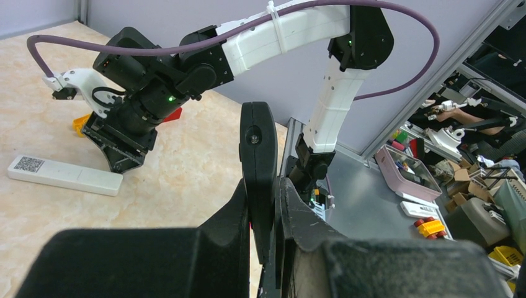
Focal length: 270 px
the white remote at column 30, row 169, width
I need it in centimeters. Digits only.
3.8
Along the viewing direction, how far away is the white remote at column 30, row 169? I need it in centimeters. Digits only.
40.0
